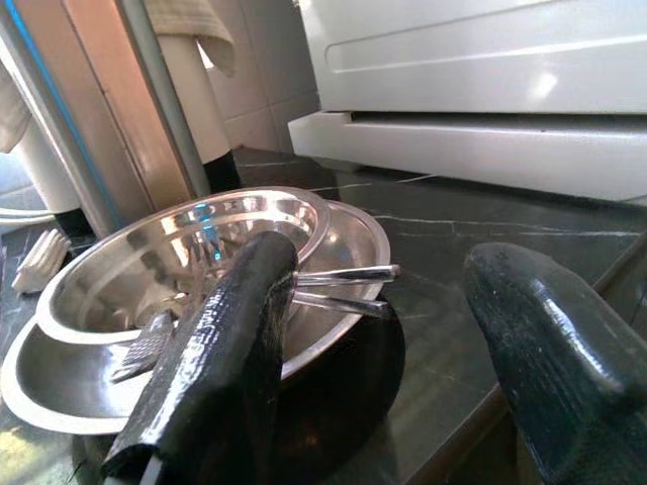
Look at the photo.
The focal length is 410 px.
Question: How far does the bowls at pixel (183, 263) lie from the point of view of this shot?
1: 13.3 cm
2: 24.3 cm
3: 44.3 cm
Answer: 2

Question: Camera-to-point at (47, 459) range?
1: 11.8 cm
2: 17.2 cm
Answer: 2

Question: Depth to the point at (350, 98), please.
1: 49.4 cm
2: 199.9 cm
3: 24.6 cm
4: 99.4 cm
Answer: 1

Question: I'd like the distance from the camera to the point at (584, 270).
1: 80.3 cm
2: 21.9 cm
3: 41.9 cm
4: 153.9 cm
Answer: 2

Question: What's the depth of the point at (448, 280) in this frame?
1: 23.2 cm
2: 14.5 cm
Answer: 1

